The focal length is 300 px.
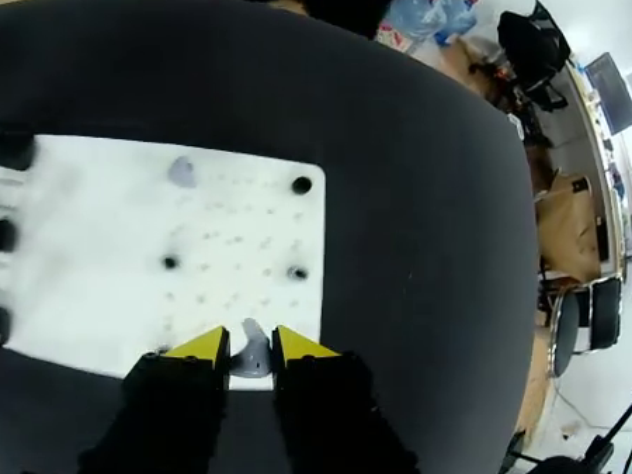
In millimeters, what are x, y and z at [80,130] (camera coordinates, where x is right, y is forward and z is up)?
(-165, 153, 77)

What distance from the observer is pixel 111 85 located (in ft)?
0.54

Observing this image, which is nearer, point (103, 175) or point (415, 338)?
point (103, 175)

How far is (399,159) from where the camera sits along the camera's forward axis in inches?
9.88

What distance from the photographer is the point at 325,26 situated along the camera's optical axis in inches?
9.78

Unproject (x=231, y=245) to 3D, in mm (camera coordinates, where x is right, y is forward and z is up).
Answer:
(-53, 180, -5)

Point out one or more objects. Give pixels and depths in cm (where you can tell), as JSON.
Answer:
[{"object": "pale earbud", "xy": [183, 173], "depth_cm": 14.5}, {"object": "small grey earbud", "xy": [249, 353]}]

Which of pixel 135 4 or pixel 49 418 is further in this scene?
pixel 135 4

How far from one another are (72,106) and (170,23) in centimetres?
11.5

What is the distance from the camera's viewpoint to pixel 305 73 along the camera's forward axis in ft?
0.75

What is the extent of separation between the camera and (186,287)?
16.6cm

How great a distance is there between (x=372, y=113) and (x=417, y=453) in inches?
12.88

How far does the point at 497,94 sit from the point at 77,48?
2.38 metres

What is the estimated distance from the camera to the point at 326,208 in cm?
21.6

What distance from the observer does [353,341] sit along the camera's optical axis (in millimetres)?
211

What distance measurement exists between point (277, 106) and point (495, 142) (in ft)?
0.96

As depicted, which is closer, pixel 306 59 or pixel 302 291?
pixel 302 291

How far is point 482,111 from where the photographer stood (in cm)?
33.0
